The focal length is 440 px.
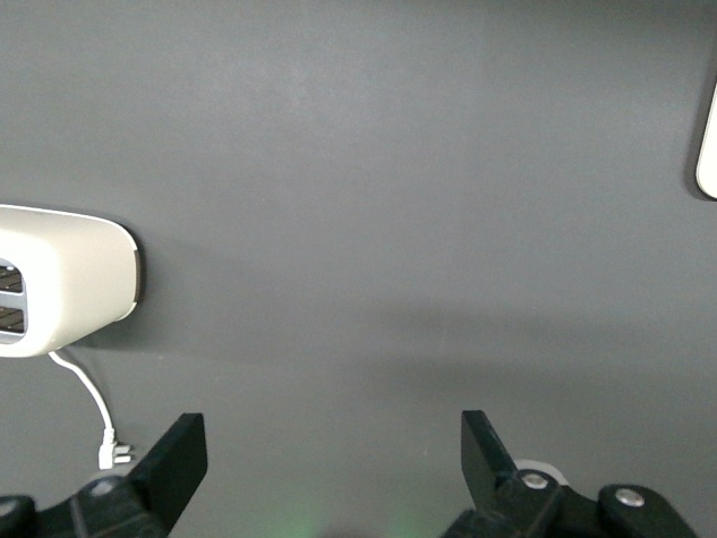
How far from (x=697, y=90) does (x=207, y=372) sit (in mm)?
699

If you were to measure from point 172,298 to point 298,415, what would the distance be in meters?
0.23

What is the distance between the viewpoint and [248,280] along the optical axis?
57.6cm

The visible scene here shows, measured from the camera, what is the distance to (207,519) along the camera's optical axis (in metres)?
0.66

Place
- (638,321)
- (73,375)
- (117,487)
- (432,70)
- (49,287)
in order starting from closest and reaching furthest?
1. (117,487)
2. (49,287)
3. (432,70)
4. (638,321)
5. (73,375)

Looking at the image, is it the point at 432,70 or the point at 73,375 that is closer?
the point at 432,70

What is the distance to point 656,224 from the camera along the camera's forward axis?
531 millimetres

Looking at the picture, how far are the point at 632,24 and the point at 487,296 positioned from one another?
348 millimetres

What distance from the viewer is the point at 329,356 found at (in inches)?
23.24

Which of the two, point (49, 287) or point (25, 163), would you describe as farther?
point (25, 163)

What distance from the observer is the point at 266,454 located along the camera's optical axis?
0.63 m

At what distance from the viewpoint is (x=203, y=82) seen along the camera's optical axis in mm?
530

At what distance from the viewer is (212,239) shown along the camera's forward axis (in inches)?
22.36

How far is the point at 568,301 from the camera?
0.56m

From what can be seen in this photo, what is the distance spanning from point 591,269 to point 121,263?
579mm

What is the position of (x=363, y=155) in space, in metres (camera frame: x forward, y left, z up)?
(0.535, -0.006, 0.138)

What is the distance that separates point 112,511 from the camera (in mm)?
98

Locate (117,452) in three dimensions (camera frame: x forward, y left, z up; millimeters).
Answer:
(625, 346, -264)

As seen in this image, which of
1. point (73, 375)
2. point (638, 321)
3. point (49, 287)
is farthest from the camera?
point (73, 375)

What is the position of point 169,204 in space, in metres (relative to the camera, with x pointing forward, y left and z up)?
(0.562, 0.241, 0.082)

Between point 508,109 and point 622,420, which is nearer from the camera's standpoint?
point 508,109

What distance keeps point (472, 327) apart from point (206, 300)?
0.35 m

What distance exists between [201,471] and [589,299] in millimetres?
535
